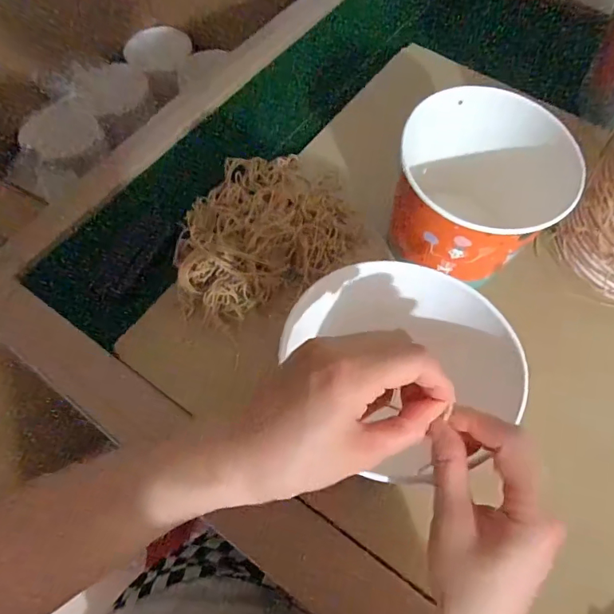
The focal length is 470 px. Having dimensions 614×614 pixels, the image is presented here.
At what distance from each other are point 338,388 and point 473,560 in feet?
0.374

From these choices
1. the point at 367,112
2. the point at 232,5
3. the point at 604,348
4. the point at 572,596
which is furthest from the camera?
the point at 232,5

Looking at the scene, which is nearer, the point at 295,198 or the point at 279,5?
the point at 295,198

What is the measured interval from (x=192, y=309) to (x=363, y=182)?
0.255m

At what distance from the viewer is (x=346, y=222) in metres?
0.513

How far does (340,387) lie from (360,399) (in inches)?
0.51

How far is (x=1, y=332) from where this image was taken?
0.373 m

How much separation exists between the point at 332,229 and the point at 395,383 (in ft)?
1.001

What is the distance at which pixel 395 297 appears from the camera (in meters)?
0.392

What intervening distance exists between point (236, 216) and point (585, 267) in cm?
36.6

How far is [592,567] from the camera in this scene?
1.261 feet

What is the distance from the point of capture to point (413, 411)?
24.1 cm

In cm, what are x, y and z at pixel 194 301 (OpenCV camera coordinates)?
(-10.9, -0.6, 45.6)

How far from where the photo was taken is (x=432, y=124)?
1.454 feet

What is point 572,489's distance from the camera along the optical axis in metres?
0.413

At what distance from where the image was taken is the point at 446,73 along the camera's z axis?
0.644 meters

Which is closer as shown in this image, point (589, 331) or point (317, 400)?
point (317, 400)

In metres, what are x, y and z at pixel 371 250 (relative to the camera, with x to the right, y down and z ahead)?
(0.070, -0.062, 0.517)

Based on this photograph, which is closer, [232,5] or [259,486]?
[259,486]

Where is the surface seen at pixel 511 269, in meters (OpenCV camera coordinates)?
(0.216, -0.039, 0.497)

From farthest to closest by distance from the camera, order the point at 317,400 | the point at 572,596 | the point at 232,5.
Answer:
the point at 232,5, the point at 572,596, the point at 317,400

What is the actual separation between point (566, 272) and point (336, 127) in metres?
0.323

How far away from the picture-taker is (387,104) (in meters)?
0.622
